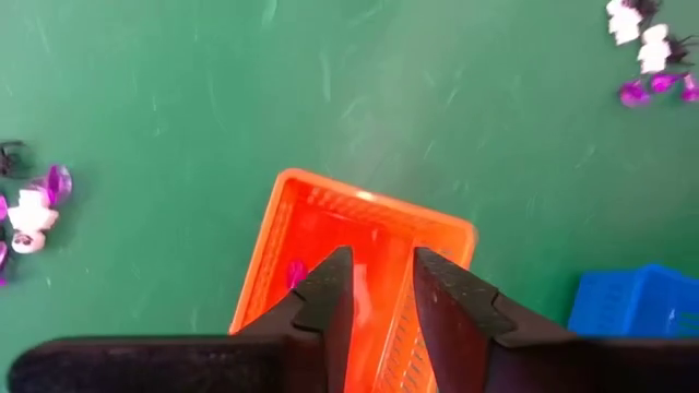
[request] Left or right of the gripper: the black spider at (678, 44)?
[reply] right
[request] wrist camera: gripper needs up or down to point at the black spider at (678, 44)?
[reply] up
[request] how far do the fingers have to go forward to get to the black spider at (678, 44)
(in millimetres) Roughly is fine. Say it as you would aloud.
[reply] two hundred seventeen millimetres
